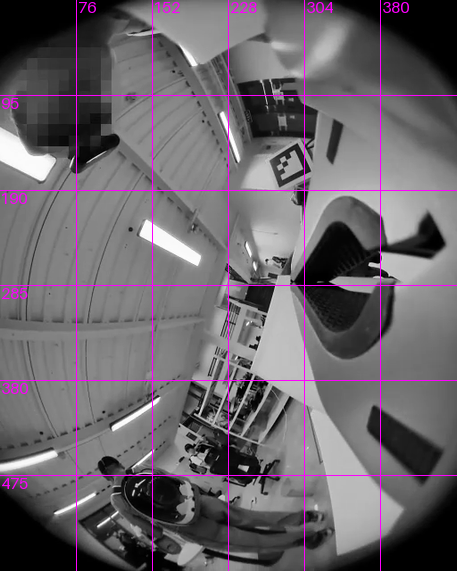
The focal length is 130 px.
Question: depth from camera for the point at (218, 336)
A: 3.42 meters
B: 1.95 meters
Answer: A

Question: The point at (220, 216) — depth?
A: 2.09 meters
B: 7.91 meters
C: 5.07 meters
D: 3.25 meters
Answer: D

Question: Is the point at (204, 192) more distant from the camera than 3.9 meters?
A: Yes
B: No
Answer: B

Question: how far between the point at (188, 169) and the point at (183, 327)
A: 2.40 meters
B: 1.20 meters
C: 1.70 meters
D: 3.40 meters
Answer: D

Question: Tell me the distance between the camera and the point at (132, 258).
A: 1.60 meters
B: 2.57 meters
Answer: A

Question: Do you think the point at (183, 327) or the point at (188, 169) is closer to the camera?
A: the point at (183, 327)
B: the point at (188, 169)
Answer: B

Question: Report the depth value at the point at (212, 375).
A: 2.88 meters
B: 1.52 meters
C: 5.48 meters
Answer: A

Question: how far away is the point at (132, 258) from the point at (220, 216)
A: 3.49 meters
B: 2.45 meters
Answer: B

